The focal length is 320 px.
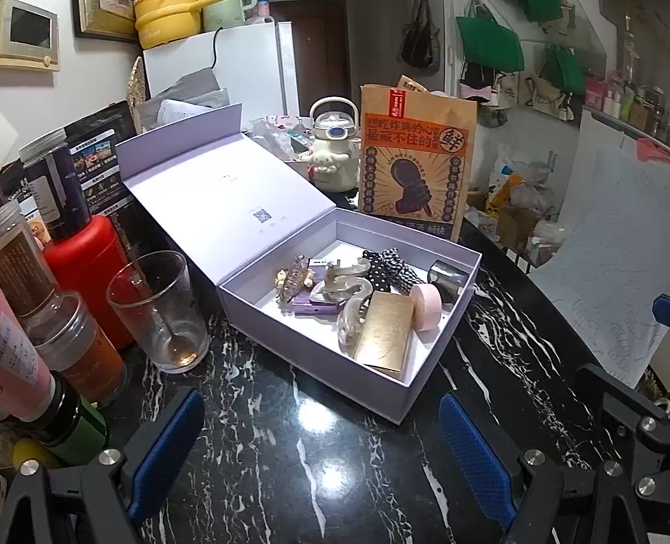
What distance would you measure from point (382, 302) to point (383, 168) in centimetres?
19.9

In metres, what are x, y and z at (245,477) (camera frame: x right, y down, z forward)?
(-0.073, 0.168, 0.215)

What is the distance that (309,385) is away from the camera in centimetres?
29.1

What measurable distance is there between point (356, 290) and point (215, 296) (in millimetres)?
191

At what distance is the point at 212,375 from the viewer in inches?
11.83

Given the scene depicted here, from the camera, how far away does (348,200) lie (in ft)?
2.016

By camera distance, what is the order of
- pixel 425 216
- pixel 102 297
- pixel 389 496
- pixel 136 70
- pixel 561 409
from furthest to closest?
pixel 136 70
pixel 425 216
pixel 102 297
pixel 561 409
pixel 389 496

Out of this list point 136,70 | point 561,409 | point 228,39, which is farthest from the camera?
point 228,39

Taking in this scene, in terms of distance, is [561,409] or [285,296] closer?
[561,409]

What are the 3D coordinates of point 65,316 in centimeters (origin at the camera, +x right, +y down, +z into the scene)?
(-25.7, 3.6, 22.1)

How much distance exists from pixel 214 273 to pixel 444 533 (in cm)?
33.6

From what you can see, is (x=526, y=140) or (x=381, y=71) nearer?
(x=526, y=140)

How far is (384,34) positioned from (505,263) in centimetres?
294.6

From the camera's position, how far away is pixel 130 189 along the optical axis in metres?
0.349

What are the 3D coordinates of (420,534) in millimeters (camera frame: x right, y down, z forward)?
(69, 195, 172)

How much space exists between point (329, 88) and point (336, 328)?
12.981 ft

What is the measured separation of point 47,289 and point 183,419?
26.3 centimetres

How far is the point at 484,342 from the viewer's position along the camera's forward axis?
12.78 inches

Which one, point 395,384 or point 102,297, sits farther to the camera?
point 102,297

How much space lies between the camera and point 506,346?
31.7 cm

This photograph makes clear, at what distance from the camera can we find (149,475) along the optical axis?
0.059 metres

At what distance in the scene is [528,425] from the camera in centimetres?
23.7

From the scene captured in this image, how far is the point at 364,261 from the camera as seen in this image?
0.392 m
